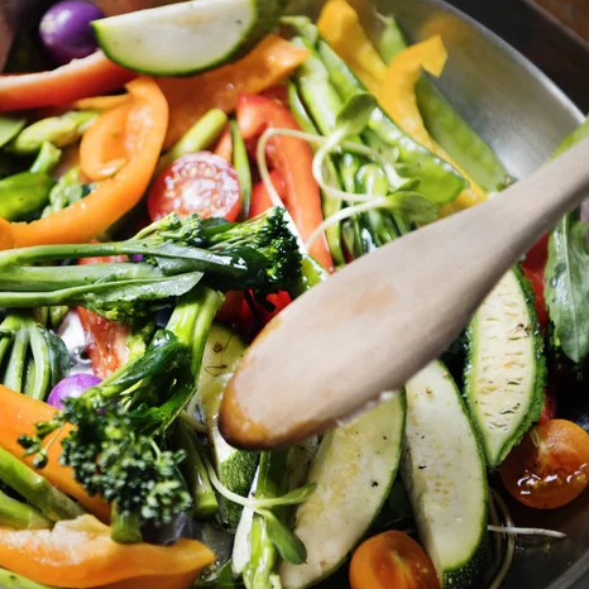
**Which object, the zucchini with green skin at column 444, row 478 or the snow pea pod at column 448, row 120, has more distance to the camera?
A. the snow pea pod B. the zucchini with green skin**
A

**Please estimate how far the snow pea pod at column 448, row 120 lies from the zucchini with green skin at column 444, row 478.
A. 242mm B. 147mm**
B

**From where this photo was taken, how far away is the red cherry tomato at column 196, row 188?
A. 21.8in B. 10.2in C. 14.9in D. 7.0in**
C

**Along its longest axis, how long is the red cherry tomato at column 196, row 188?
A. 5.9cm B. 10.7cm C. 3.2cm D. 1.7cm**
C

